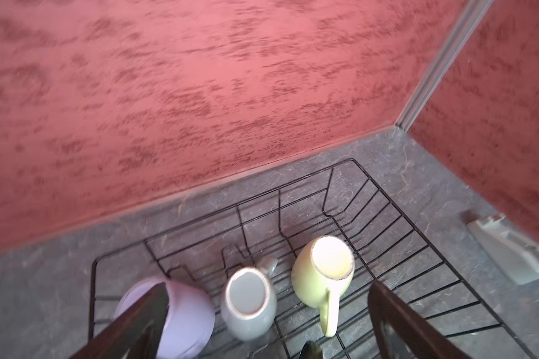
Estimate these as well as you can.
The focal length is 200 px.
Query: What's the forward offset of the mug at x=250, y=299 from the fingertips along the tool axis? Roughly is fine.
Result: 9 cm.
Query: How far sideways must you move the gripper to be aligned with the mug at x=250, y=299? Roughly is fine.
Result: Left 2 cm.
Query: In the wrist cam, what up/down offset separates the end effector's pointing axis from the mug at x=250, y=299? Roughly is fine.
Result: Down 14 cm.
